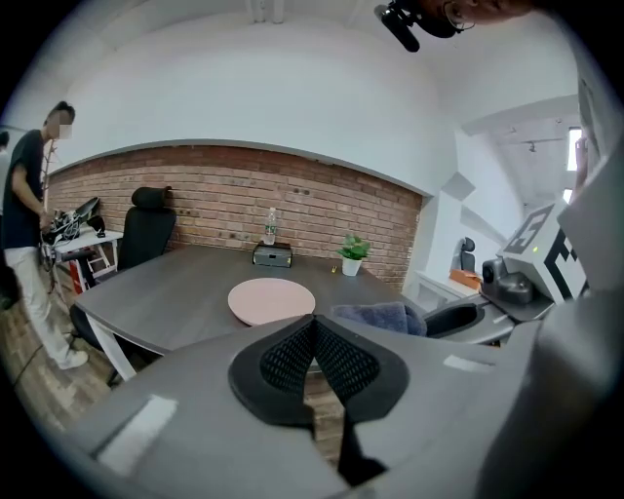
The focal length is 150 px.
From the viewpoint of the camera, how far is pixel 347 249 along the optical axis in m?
0.766

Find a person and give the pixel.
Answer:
[27,224]

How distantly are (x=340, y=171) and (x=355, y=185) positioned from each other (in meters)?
0.151

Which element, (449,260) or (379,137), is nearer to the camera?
(379,137)

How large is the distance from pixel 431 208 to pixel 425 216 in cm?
9.4

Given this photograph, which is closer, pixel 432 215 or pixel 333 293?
pixel 333 293

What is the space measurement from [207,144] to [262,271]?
88.4 centimetres

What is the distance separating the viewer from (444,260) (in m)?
1.099

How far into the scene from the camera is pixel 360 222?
1074 mm

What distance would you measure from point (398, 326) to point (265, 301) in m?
0.403

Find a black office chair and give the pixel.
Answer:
(146,226)

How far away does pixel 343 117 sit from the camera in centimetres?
75.1

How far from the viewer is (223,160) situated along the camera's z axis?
0.790 metres

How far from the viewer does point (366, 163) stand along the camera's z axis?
84.7cm

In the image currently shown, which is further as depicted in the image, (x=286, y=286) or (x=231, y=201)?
(x=231, y=201)

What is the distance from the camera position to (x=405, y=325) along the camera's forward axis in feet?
0.342

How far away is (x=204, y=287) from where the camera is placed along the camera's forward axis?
42.4cm

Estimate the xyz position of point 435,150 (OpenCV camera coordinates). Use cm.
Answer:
(106.3, -84.5, 92.9)

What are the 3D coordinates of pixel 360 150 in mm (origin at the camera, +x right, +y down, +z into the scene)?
(296, -617, 821)
